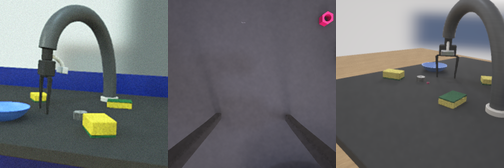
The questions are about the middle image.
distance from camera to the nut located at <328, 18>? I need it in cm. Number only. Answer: 12.6
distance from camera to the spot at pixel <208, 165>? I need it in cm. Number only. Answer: 15.8
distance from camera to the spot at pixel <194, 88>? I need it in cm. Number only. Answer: 14.4
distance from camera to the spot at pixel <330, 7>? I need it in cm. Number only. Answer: 12.7
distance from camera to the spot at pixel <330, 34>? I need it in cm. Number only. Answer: 13.1
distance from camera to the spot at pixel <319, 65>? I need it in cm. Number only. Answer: 13.6
